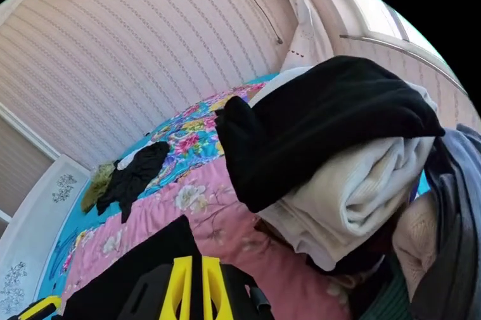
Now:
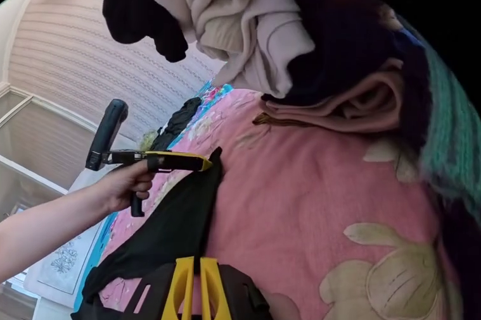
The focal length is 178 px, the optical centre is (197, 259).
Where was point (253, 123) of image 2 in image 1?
[254, 227]
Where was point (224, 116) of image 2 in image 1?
[220, 200]
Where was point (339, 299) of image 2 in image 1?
out of view
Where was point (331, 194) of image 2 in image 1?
[311, 308]
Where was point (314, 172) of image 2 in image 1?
[303, 294]
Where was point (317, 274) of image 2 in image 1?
out of view
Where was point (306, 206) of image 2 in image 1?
[300, 313]
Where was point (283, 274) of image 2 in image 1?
out of view
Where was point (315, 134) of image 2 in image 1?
[303, 264]
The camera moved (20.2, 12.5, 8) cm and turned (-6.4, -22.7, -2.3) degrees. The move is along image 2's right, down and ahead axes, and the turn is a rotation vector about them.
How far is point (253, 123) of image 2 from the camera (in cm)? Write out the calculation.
Match in image 1: (254, 227)
Lens distortion: too large to triangulate
Depth: about 24.9 cm
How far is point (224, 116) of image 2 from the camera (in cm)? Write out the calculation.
Match in image 1: (220, 200)
Lens distortion: too large to triangulate
Depth: about 34.6 cm
